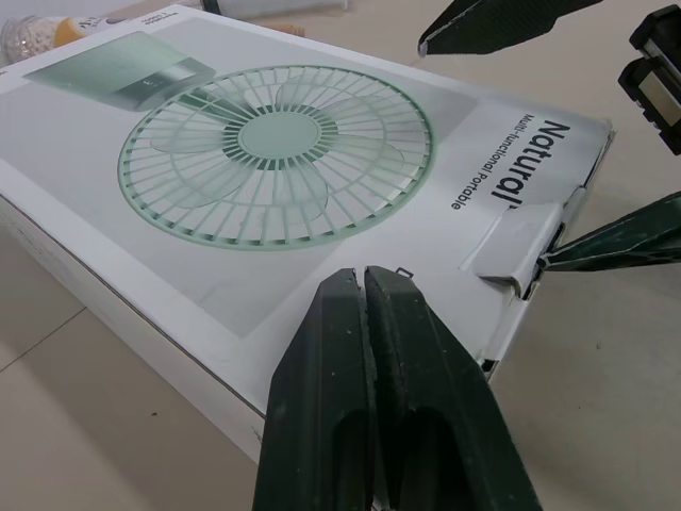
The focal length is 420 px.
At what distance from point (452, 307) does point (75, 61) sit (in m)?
0.206

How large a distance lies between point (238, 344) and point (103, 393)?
0.368 feet

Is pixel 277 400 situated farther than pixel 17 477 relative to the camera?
No

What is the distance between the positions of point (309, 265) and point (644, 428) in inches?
5.65

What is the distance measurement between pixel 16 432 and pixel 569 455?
0.696 feet

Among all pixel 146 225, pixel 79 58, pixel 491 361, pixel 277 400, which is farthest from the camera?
pixel 79 58

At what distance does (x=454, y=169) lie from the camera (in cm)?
13.7

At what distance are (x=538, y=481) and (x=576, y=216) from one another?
9.3 cm

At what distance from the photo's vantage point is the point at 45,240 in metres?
0.134

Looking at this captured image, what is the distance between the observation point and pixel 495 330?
3.94 inches

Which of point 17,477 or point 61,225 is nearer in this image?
point 61,225

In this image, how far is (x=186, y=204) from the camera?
12.8cm

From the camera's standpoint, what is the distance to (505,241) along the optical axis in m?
0.114

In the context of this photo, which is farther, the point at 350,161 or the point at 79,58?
the point at 79,58

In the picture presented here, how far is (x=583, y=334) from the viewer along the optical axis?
0.180m

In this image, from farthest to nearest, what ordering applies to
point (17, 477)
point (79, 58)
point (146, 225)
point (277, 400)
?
point (79, 58) → point (17, 477) → point (146, 225) → point (277, 400)

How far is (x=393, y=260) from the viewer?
113mm

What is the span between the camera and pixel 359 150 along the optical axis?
14.4cm

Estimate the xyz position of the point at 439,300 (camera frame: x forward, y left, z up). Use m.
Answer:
(0.105, -0.025, -0.012)

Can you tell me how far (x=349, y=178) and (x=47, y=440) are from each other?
0.508 ft

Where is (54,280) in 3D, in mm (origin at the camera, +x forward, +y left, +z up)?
(212, 148, -14)

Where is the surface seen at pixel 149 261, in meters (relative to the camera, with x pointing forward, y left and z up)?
(0.113, 0.052, -0.002)

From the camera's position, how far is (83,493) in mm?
147
